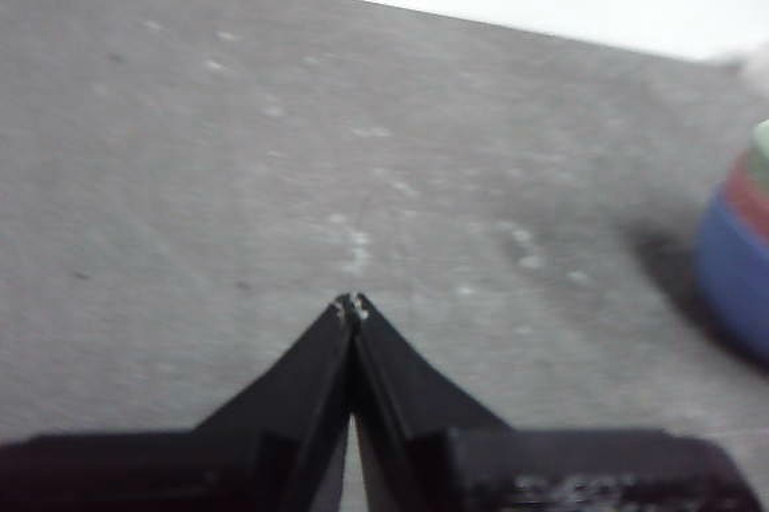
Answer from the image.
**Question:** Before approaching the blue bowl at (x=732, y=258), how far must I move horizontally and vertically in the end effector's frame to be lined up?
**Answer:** right 0.217 m / down 0.085 m

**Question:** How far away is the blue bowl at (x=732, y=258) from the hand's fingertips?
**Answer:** 0.305 m

